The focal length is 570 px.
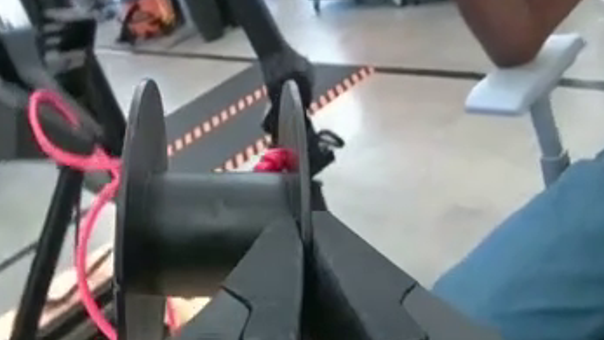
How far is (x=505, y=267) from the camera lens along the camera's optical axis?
27.57 inches

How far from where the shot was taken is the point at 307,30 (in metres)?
3.95

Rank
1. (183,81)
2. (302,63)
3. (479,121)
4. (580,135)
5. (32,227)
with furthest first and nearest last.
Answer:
1. (183,81)
2. (32,227)
3. (479,121)
4. (580,135)
5. (302,63)

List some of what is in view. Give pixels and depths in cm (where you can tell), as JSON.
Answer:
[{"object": "small black spool", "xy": [208, 222], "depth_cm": 11.2}, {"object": "cord", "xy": [86, 159]}]

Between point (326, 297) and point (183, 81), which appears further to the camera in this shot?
point (183, 81)

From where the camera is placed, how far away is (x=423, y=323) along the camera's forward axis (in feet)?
0.21

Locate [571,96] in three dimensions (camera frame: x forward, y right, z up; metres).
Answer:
(2.266, 1.042, 0.287)

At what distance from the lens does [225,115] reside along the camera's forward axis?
10.182ft

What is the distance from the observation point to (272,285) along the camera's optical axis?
0.07 metres

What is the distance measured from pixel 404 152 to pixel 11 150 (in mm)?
2068

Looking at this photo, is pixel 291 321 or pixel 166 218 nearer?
pixel 291 321

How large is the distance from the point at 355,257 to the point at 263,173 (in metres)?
0.04

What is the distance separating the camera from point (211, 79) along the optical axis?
372.7cm

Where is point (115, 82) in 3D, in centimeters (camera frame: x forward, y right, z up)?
(429.8, -147.0, 68.3)

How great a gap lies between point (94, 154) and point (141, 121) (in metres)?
0.14

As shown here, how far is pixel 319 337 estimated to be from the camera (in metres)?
0.09

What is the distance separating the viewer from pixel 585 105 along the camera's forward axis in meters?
2.19
